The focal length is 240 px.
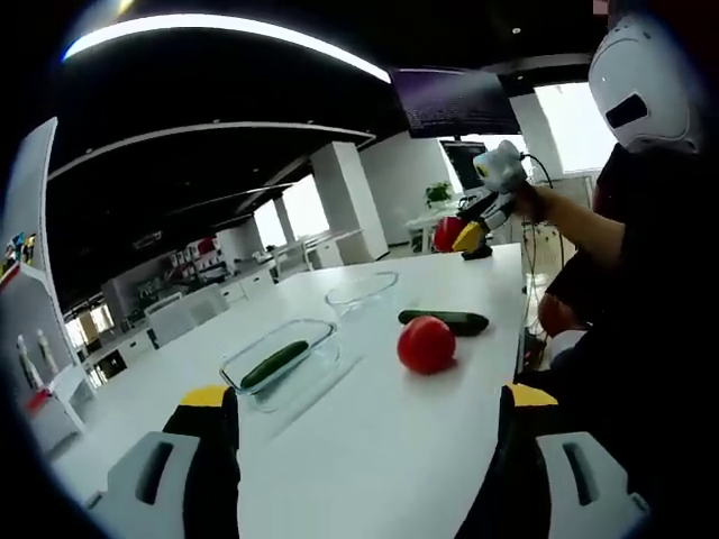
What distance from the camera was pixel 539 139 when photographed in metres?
2.866

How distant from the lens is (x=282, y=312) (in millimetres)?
730

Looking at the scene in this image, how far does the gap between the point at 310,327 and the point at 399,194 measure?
15.914 ft

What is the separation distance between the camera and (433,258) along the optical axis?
2.602ft

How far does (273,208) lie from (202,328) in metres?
5.143

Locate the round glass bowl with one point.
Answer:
[363, 295]

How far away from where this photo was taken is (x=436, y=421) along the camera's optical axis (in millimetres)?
201

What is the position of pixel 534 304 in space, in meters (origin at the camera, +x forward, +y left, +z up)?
(1.537, -1.320, -0.248)

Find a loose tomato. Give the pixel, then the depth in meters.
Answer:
(427, 344), 0.264 meters

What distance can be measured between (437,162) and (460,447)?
4.804 metres

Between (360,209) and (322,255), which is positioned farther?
(360,209)

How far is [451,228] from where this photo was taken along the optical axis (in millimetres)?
362

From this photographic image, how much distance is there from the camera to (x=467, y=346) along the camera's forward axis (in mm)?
303

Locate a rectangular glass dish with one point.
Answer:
(281,364)

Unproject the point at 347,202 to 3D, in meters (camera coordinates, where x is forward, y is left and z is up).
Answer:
(4.105, 0.355, 1.264)

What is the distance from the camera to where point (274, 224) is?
17.848 ft

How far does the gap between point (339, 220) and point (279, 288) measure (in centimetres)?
336.8

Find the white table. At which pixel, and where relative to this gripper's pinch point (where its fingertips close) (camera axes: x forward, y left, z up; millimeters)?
(382, 449), offset (61, -17, -122)

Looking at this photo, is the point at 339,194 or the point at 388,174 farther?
the point at 388,174

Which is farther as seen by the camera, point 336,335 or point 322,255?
point 322,255

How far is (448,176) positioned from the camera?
413.5 cm
